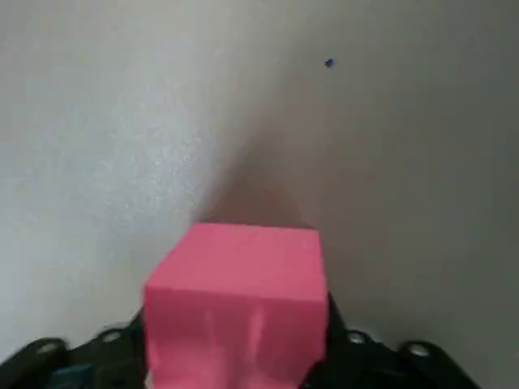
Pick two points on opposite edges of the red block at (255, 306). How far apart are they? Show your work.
Real span: about 5.8 cm
Opposite edges: (144, 306), (326, 306)
Span in pixels = 326 - 144 = 182 px
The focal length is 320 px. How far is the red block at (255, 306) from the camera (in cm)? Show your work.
Distance = focal length * real span / span in pixels = 320 * 5.8 / 182 = 10.2 cm
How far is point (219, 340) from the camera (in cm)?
10.3
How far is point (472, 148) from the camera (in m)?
0.13
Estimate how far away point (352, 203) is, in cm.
14.7
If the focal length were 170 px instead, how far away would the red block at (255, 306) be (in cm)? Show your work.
Distance = focal length * real span / span in pixels = 170 * 5.8 / 182 = 5.4 cm
